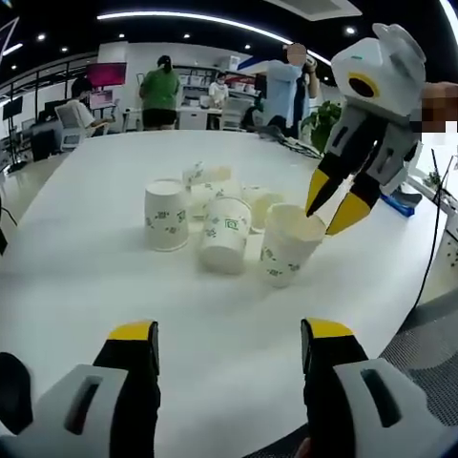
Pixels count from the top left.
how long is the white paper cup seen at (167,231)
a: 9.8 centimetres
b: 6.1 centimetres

a

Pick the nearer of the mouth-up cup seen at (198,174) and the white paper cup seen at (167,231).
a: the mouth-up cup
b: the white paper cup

b

